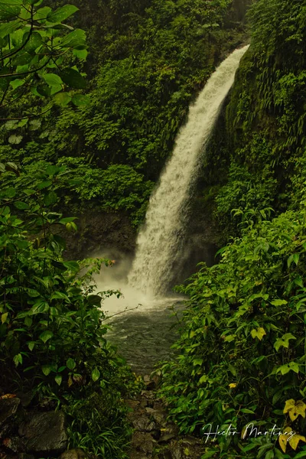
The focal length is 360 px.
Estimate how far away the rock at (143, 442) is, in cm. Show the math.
Edge pixels: (132, 442), (155, 442)
Real span ≈ 19.8 cm
Span in the image = 155 - 132 = 23 px
Distance = focal length × real span / span in the image = 360 × 19.8 / 23 = 309.9 cm
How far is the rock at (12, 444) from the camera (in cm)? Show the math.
Edge pixels: (1, 443), (23, 444)
Real span ≈ 15.3 cm
Span in the image = √((23 - 1)² + (444 - 443)²) = 22 px
Distance = focal length × real span / span in the image = 360 × 15.3 / 22 = 250.4 cm
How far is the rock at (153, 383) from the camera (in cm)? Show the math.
Edge pixels: (144, 379), (160, 379)
Real span ≈ 19.3 cm
Span in the image = 160 - 144 = 16 px
Distance = focal length × real span / span in the image = 360 × 19.3 / 16 = 434.2 cm
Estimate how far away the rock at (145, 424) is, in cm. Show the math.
Edge pixels: (132, 424), (155, 424)
Real span ≈ 21.0 cm
Span in the image = 155 - 132 = 23 px
Distance = focal length × real span / span in the image = 360 × 21.0 / 23 = 328.7 cm
